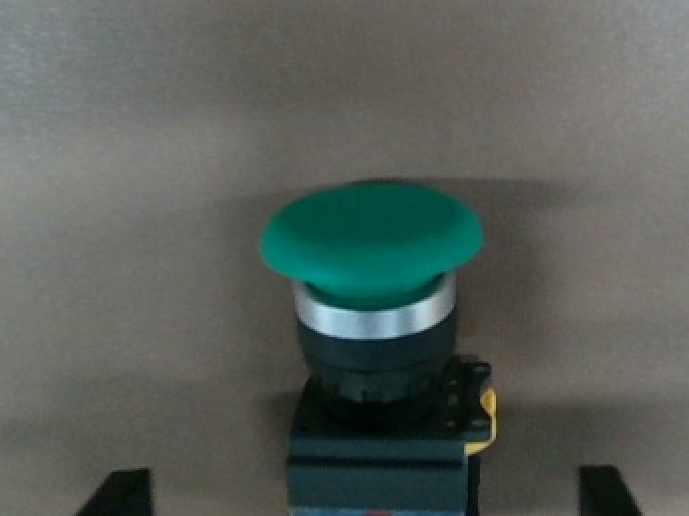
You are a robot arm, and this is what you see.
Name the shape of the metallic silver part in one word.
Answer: Ring
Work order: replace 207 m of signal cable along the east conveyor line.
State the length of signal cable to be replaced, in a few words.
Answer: 207 m
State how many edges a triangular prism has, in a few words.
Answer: Nine edges
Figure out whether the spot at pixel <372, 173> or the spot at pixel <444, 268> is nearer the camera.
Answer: the spot at pixel <444, 268>
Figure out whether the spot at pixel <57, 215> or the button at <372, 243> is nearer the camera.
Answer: the button at <372, 243>
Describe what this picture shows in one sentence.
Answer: A green mushroom-shaped push button with a silver ring and a black base sits in front of a plain greyish-brown surface, with two dark gripper tips at the bottom edge.
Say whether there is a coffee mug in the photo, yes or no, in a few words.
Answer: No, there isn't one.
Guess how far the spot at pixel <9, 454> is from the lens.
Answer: 19.4 cm
